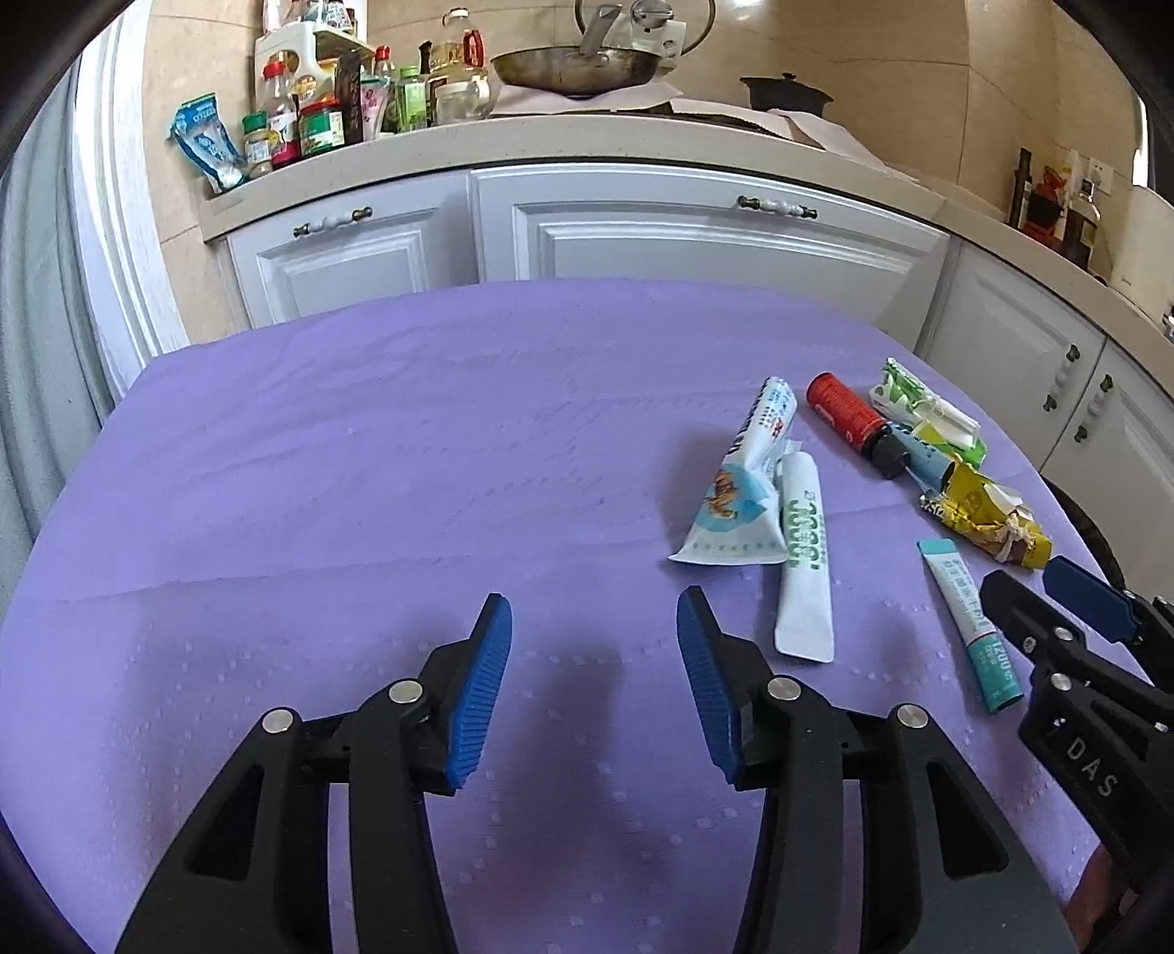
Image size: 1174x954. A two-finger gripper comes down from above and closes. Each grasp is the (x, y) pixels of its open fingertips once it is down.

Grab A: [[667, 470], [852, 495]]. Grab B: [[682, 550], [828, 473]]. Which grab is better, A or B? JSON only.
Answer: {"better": "A", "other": "slips"}

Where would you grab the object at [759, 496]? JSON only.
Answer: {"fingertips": [[663, 481], [861, 531]]}

